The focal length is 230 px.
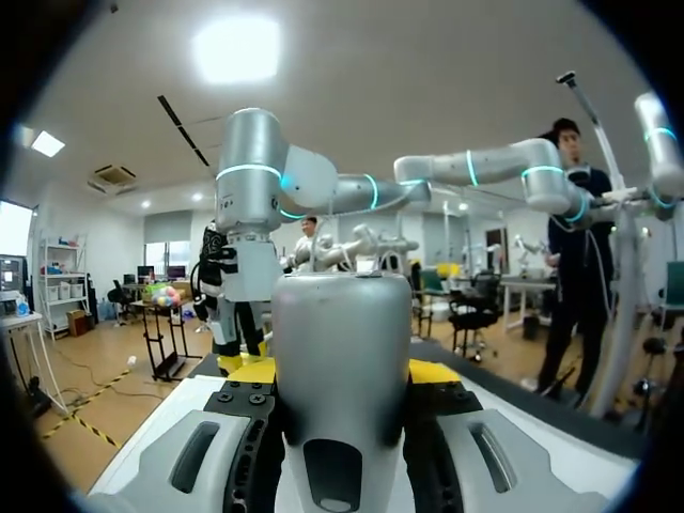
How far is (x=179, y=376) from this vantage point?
1508 mm

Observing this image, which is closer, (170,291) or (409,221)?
(170,291)

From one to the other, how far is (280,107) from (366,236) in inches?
67.67

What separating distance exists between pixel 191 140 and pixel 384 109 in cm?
234.9

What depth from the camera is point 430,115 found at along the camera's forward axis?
204.7cm

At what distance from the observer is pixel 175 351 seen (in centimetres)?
187.0

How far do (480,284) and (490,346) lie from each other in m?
0.795

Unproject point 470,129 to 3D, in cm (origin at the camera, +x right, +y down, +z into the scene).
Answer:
(154.8, -168.9, 216.4)

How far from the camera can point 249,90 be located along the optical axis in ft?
4.913

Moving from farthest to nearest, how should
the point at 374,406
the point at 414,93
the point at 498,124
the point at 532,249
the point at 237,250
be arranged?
the point at 532,249, the point at 498,124, the point at 414,93, the point at 237,250, the point at 374,406

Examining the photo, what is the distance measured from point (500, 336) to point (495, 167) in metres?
2.994

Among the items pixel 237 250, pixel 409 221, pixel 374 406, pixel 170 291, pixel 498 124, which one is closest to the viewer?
pixel 374 406

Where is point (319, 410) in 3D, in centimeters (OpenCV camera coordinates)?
(-1.0, 4.9, 6.4)

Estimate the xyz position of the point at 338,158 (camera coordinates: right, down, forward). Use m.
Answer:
(-0.140, -1.622, 3.211)

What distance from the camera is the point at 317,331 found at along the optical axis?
0.066 m

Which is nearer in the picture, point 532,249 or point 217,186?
point 217,186

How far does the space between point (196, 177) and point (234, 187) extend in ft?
13.106

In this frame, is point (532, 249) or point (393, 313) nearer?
point (393, 313)

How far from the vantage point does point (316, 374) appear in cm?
6.5

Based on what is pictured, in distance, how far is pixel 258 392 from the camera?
0.070 metres

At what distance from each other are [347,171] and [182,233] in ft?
12.112

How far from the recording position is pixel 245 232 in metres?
0.268

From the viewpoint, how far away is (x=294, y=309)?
6.8 cm
